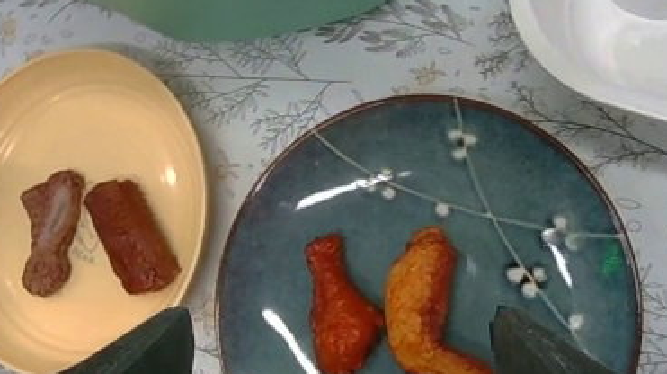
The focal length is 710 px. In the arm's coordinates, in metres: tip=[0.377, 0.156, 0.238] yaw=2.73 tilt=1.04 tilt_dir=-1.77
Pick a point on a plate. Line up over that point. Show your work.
Plate: at (88, 112)
Where the gripper would land: (495, 323)
Gap right in the picture ≈ -0.247 m
Gap up in the picture ≈ 0.130 m
Picture right, in the arm's axes = (cos(yaw), sin(yaw)) = (cos(2.73), sin(2.73)) = (-0.916, 0.400)
Picture up, in the arm's axes = (-sin(yaw), cos(yaw)) = (-0.400, -0.916)
Move = gap right × picture right + gap up × picture up = -0.247 × (-0.916, 0.400) + 0.130 × (-0.400, -0.916) = (0.174, -0.218) m
New position = tip + move = (0.377, 0.156) + (0.174, -0.218) = (0.551, -0.062) m
Length of the move = √(0.174² + (-0.218)²) = 0.279 m
Lined up before the move (within 0.02 m)? 0.279 ≥ 0.02, so no
